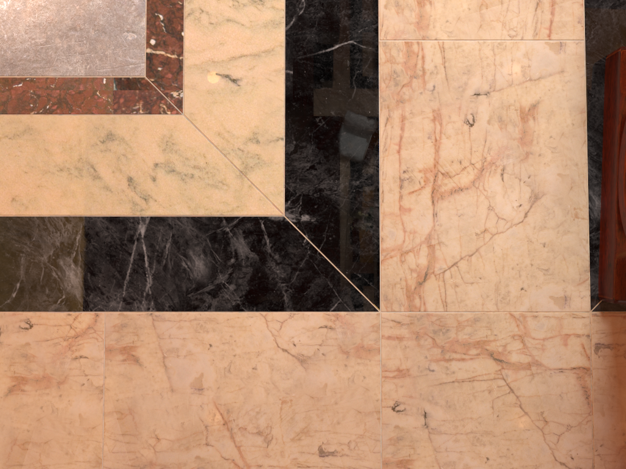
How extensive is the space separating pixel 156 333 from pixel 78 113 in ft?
1.85

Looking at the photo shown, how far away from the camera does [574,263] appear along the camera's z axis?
1.30 m

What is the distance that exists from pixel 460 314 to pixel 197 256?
2.10 feet

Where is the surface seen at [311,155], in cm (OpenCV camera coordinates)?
(0, -14, 131)

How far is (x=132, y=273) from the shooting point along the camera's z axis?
1.29m

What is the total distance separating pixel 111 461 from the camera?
1.28 metres

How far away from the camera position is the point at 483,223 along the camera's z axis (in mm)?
1299

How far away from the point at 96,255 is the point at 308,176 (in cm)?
54

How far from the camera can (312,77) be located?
1.31 m

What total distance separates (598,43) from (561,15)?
0.11 meters

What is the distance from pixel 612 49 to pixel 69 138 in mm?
1334

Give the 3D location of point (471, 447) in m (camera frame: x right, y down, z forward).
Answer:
(0.37, 0.55, 1.28)

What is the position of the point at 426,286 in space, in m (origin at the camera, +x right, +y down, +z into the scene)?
(0.27, 0.18, 1.29)

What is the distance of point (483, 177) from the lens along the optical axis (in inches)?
51.3

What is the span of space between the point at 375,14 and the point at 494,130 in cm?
40

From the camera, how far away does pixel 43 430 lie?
128cm

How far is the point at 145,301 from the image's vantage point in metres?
1.29

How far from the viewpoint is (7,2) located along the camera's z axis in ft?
4.33
